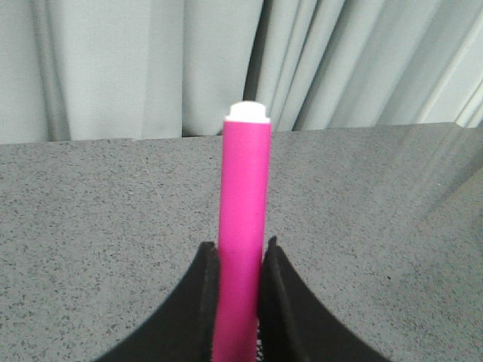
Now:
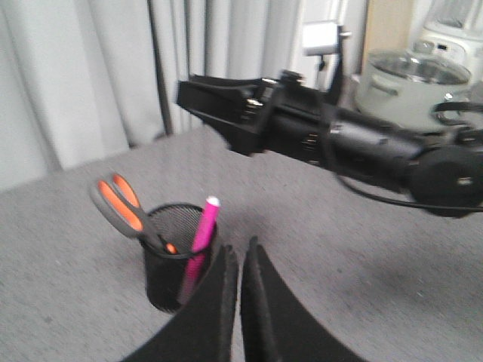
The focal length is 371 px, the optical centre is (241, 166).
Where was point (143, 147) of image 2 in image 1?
[203, 140]
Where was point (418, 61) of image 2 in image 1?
out of view
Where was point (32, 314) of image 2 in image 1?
out of view
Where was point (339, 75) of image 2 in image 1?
moved
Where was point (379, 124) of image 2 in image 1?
moved
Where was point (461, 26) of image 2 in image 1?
out of view
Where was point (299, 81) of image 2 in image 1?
moved
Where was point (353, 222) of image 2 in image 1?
out of view
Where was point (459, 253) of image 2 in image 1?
out of view
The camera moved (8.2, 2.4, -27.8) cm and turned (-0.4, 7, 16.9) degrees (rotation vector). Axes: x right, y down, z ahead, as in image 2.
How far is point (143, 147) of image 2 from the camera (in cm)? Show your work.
Match in image 1: (203, 140)
Lens distortion: small
With the camera's turn undone = (203, 140) rotated by (0.4, -7, -16.9) degrees = (151, 156)
Shift in y = 156 - 147 = 9 px, too small to triangulate
Depth ~ 72.5 cm
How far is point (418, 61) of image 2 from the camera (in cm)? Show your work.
Match in image 1: out of view, so can't triangulate
Depth ~ 88.7 cm
